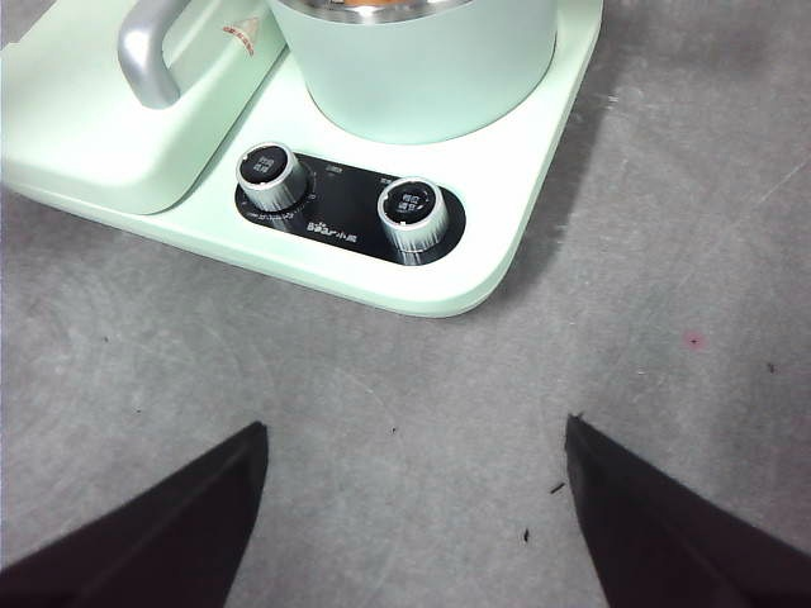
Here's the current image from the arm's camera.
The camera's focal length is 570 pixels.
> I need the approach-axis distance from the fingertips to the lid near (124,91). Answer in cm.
roughly 24.6 cm
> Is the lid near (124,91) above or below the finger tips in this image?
above
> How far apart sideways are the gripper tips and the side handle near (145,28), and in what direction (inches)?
left 5.5 in
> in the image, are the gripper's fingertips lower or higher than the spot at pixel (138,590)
higher
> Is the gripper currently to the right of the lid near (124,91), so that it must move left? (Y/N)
Y
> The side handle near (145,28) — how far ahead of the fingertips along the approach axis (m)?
roughly 0.223 m
